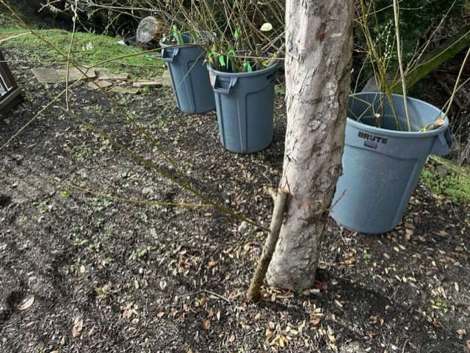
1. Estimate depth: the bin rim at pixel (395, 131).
6.8 ft
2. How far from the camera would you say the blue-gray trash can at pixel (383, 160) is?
7.3 ft
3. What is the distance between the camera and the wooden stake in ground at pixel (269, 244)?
6.2 ft
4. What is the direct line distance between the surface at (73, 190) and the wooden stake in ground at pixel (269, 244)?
5.7 ft
